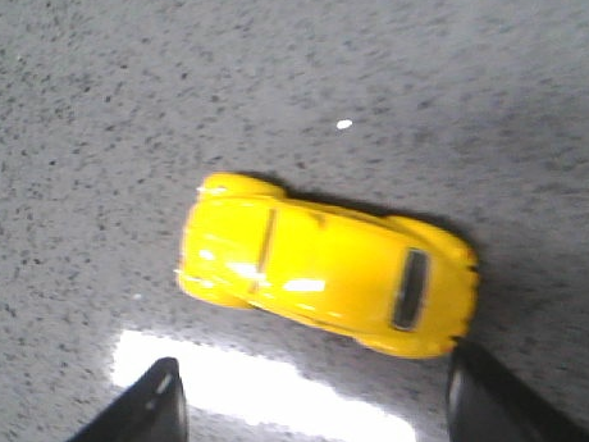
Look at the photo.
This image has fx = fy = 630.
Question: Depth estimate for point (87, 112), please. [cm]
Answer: 26.5

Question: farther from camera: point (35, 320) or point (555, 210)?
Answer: point (35, 320)

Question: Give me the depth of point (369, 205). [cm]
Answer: 23.8

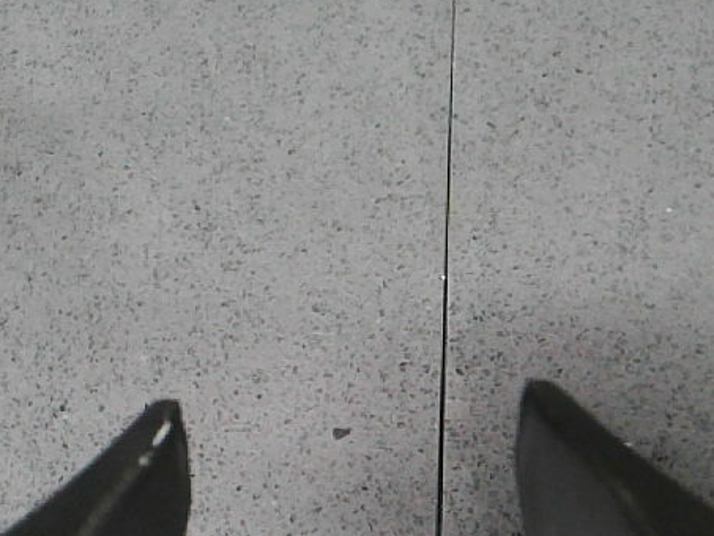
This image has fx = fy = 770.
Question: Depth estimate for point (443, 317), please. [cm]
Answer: 34.0

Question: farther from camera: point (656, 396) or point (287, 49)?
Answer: point (287, 49)

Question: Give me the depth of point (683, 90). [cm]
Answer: 36.0

